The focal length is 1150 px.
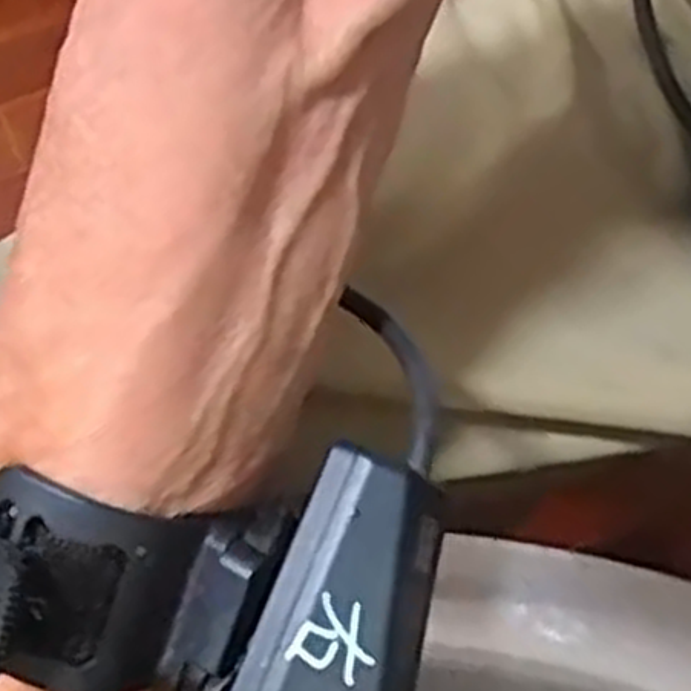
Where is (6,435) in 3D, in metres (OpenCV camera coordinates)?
(-0.061, 0.016, 0.203)

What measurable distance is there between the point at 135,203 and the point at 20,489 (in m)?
0.056

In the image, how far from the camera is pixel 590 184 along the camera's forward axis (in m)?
0.347

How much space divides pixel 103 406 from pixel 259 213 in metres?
0.045

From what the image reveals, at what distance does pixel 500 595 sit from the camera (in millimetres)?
264

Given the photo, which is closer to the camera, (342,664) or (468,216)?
(342,664)

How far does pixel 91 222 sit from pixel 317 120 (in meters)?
0.047

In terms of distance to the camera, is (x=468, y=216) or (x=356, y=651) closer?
(x=356, y=651)

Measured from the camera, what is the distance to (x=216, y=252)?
0.661ft

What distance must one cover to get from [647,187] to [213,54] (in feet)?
0.655

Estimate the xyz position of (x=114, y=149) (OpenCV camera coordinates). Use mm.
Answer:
(-39, -34, 192)

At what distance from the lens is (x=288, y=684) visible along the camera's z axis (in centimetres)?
20.8

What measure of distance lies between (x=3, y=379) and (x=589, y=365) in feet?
0.582

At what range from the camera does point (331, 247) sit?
0.223 meters

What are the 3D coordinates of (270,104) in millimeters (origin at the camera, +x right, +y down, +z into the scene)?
(-13, -43, 202)

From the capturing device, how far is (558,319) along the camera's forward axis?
327mm

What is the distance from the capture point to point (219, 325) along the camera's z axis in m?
0.206

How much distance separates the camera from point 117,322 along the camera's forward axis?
197 millimetres

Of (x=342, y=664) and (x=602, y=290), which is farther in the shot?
(x=602, y=290)

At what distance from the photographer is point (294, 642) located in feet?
0.684

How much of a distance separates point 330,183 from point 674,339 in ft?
0.541
